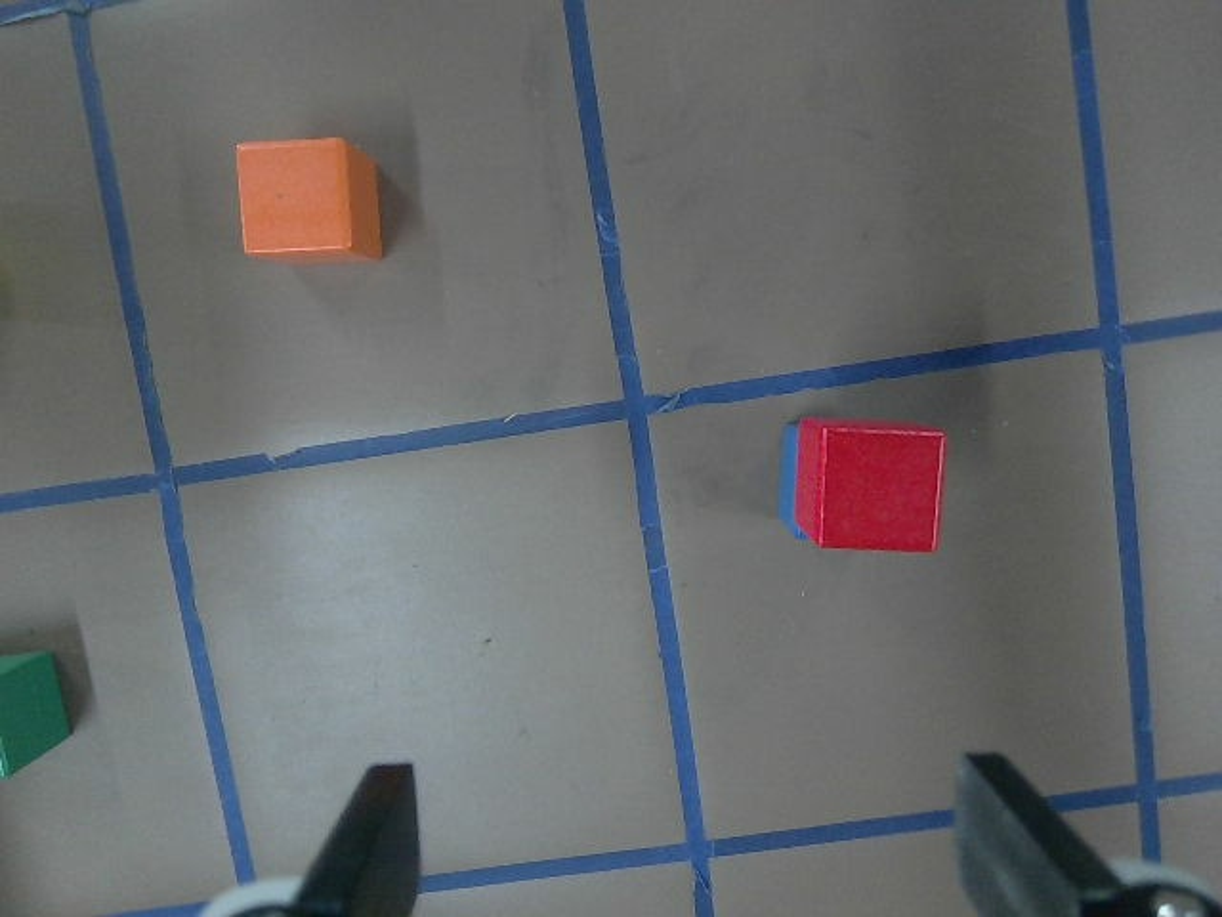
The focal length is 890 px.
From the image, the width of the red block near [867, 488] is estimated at 0.060m.
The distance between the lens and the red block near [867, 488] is 0.362m.
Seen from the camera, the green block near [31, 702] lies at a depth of 0.446m.
